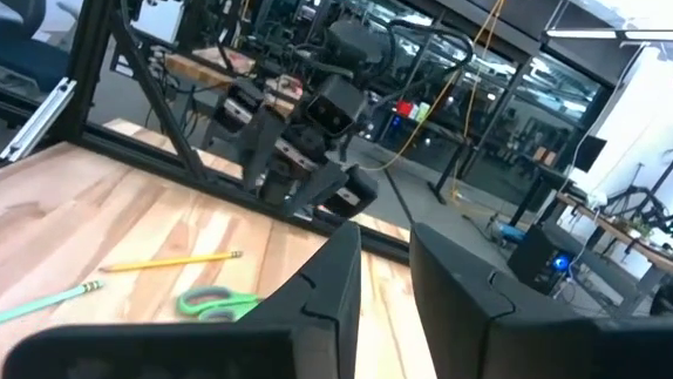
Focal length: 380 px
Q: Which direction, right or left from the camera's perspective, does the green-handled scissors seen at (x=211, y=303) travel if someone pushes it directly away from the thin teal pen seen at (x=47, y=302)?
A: Right
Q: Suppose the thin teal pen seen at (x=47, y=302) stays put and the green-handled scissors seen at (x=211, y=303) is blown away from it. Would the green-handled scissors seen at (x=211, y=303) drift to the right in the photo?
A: Yes
